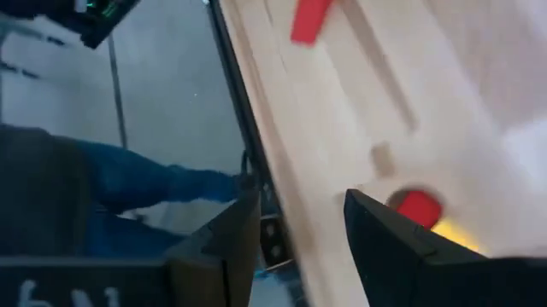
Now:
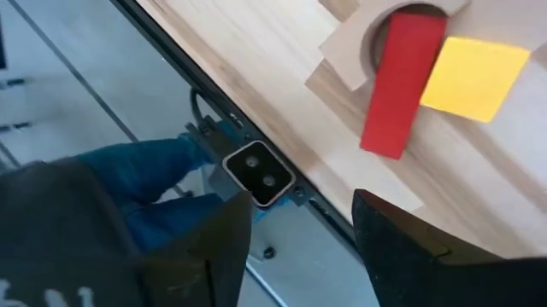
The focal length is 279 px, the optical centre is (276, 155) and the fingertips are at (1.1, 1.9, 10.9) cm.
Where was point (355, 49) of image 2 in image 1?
[386, 196]
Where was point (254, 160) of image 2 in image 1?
[271, 229]
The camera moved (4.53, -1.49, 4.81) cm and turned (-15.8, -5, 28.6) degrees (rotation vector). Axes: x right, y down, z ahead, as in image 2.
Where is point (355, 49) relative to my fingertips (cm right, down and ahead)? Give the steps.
In image 1: (386, 196)
Lens distortion: small
Without the rotation = (386, 196) rotated by (15.8, 5, -28.6) degrees = (405, 54)
Disparity in x = 405 − 355 = 50 px
Pixels from centre = 405 − 276 = 129 px
Depth = (focal length × move right − pixels from centre × move ahead) / disparity = (279 × 4.53 − 129 × 4.81) / 50 = (1263.87 − 620.49) / 50 = 643.38 / 50 = 12.9 cm
Right of the camera = (x − centre x) × depth / focal length = (355 − 276) × 12.9 / 279 = 3.7 cm
Down from the camera = (y − centre y) × depth / focal length = (49 − 155) × 12.9 / 279 = -4.9 cm
Offset = (right, down, depth) − fingertips = (3.7, -4.9, 12.9) − (1.1, 1.9, 10.9) = (2.6, -6.8, 2.0) cm
Between the fingers? no
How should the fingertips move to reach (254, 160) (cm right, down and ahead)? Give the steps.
In image 1: (271, 229)
Lens distortion: small
Without the rotation = (271, 229) rotated by (15.8, 5, -28.6) degrees = (311, 141)
Disparity in x = 311 − 254 = 57 px
Pixels from centre = 311 − 276 = 35 px
Depth = (focal length × move right − pixels from centre × move ahead) / disparity = (279 × 4.53 − 35 × 4.81) / 57 = (1263.87 − 168.35) / 57 = 1095.52 / 57 = 19.2 cm
Right of the camera = (x − centre x) × depth / focal length = (254 − 276) × 19.2 / 279 = -1.5 cm
Down from the camera = (y − centre y) × depth / focal length = (160 − 155) × 19.2 / 279 = 0.3 cm
Offset = (right, down, depth) − fingertips = (-1.5, 0.3, 19.2) − (1.1, 1.9, 10.9) = (-2.6, -1.6, 8.3) cm
Between the fingers? no
